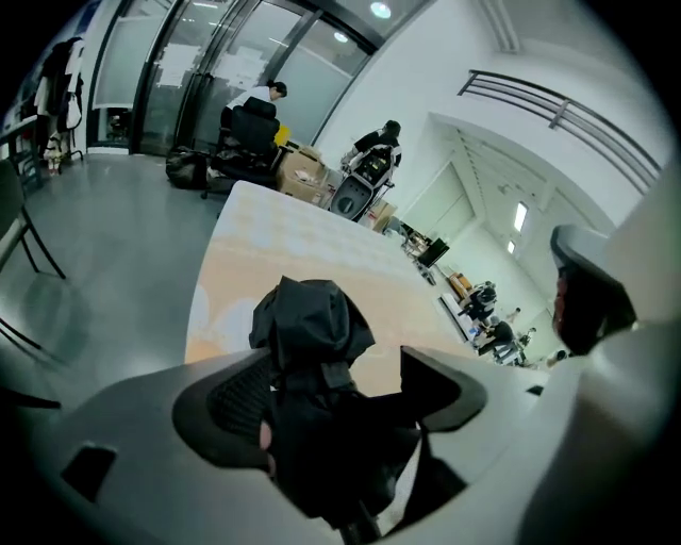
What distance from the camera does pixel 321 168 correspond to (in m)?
1.77

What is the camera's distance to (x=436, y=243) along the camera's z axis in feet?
14.81

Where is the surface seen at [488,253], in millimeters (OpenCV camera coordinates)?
(4918, -573, 4130)

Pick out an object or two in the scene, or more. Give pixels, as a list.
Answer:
- umbrella (310, 330)

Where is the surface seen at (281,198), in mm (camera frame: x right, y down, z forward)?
(-165, -207, 418)

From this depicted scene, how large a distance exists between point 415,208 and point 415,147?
154.1 centimetres

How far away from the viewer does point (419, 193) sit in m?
2.96

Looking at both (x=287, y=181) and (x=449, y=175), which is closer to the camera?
(x=287, y=181)

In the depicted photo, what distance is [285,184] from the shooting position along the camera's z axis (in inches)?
56.27

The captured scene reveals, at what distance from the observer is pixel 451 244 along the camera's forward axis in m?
5.11

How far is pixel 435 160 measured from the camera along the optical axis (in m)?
2.43

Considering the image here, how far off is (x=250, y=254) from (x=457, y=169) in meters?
4.50

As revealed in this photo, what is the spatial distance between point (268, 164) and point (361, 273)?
151.6 cm

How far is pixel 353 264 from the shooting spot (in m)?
0.41

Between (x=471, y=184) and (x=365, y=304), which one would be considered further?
(x=471, y=184)

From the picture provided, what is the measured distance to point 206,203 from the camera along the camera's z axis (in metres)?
1.19

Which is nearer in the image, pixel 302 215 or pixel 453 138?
pixel 302 215

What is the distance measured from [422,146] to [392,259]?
292.0 cm
